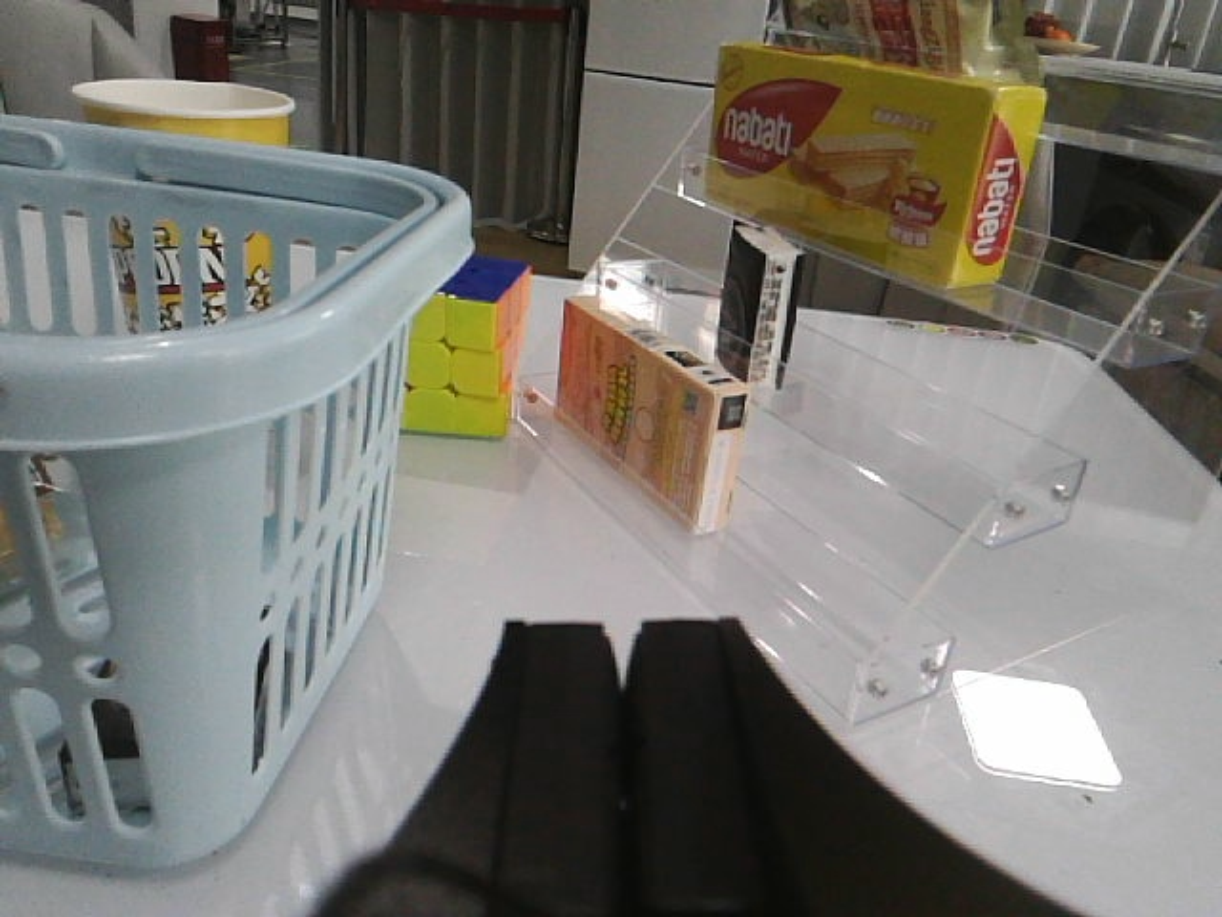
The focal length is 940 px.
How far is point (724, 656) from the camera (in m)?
0.10
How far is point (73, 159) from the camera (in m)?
0.39
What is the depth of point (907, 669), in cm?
40.2
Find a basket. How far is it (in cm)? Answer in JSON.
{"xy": [197, 472], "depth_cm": 21.2}
